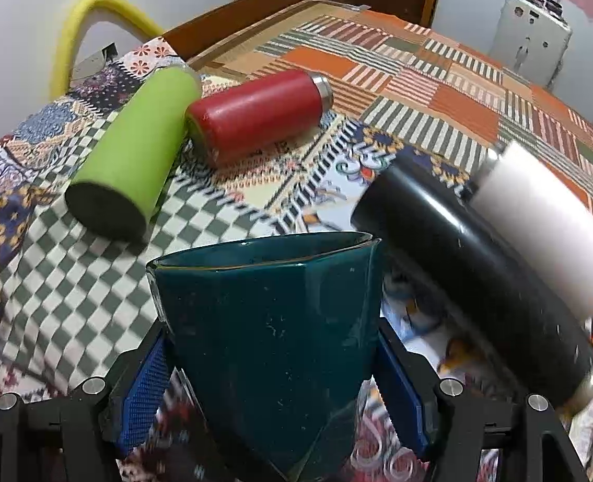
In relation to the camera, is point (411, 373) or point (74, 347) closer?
point (411, 373)

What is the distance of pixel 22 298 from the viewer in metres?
0.180

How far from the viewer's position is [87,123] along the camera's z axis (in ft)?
1.385

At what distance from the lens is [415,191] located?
17.7 cm

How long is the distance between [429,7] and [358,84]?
1.445 m

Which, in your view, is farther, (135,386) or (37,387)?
(37,387)

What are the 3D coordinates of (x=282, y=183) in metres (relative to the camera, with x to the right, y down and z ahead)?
(-0.011, -0.047, 0.260)

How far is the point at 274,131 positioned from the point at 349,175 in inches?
2.85

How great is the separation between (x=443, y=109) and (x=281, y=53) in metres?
0.438

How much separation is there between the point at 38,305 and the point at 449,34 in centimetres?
219.5

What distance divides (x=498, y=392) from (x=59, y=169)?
476mm

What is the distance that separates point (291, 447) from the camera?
81 mm

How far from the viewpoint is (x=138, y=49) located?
56.3 centimetres

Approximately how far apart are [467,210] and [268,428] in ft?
0.530

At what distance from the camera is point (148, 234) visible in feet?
0.733

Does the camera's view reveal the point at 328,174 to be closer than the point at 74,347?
No

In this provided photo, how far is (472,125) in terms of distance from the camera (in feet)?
2.097

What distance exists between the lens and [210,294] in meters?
0.077

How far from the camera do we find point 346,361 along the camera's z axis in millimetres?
85

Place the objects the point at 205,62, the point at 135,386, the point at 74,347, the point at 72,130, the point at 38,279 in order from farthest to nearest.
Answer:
the point at 205,62 > the point at 72,130 > the point at 38,279 > the point at 74,347 > the point at 135,386

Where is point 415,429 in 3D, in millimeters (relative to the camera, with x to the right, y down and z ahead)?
(30, 46, 66)

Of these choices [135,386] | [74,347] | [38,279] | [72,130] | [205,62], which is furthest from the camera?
[205,62]

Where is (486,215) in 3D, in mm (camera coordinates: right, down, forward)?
(125, -17, 186)
